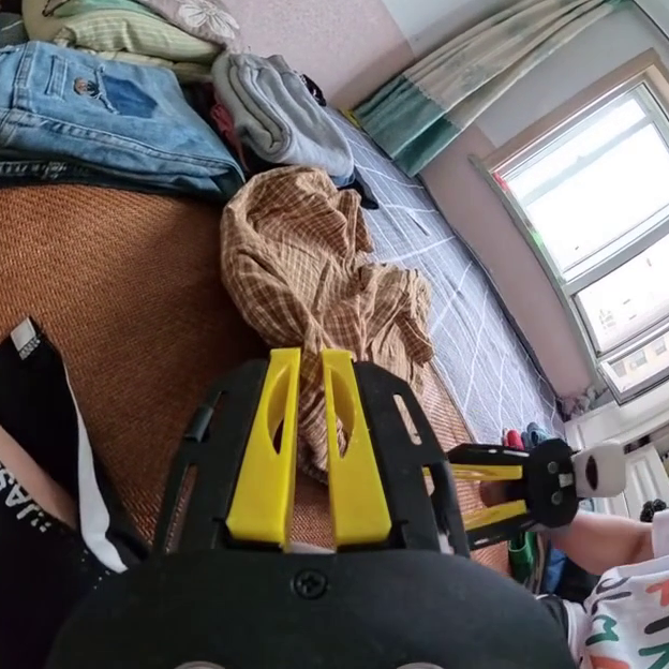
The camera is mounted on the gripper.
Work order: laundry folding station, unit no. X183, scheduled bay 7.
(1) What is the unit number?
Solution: X183
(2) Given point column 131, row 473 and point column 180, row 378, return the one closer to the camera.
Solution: Point column 131, row 473, by the look of it.
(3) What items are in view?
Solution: Grippers, folded clothes, jeans, plaid cloth, pillows, curtain, window
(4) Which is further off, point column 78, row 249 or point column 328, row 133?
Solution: Point column 328, row 133 is more distant.
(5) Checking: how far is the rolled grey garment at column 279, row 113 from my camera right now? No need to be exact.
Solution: I'd say 417 mm.
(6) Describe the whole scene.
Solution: A black gripper with yellow fingers is held over a bed with a woven brown mat, next to a crumpled plaid cloth. Folded jeans and other clothes are stacked near the pillows, and a second similar gripper is at the right. A bright window and a curtain are on the wall beyond.
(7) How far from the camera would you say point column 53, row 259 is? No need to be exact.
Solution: Around 182 mm.
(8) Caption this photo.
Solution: A yellow-fingered gripper reaches toward a crumpled brown plaid cloth on a bed.
